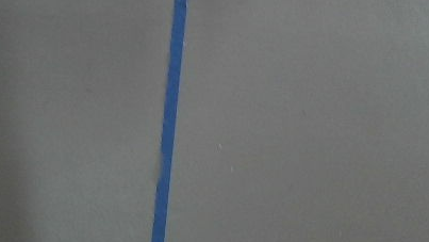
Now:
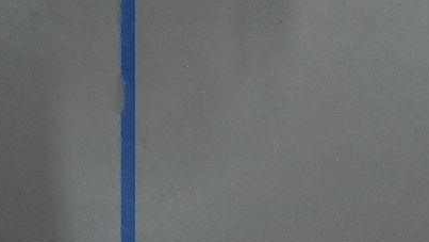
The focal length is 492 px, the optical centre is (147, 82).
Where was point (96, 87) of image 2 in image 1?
[136, 161]
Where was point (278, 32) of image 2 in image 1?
[300, 123]
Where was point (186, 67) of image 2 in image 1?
[218, 148]
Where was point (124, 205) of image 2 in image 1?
out of view
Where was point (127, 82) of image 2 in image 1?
[164, 158]
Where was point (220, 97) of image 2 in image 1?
[245, 177]
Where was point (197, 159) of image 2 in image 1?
[220, 230]
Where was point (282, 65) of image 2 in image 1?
[301, 152]
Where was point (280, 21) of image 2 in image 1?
[302, 114]
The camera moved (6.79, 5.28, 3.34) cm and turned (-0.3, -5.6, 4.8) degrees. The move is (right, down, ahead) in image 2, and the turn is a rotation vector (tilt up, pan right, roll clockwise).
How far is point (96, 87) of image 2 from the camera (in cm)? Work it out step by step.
Match in image 1: (136, 161)
Lens distortion: small
With the camera's turn undone = (136, 161) rotated by (0.3, 5.6, -4.8) degrees = (191, 157)
Parallax in x = 191 - 96 = 95 px
Pixels from centre = 191 - 147 = 44 px
Depth = (focal length × move right - pixels from centre × move ahead) / parallax = (492 × 6.79 - 44 × 3.34) / 95 = (3340.68 - 146.96) / 95 = 3193.72 / 95 = 33.6 cm
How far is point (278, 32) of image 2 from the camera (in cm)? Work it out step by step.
Match in image 1: (300, 123)
Lens distortion: small
With the camera's turn undone = (300, 123) rotated by (0.3, 5.6, -4.8) degrees = (357, 106)
Parallax in x = 357 - 278 = 79 px
Pixels from centre = 357 - 147 = 210 px
Depth = (focal length × move right - pixels from centre × move ahead) / parallax = (492 × 6.79 - 210 × 3.34) / 79 = (3340.68 - 701.4) / 79 = 2639.28 / 79 = 33.4 cm
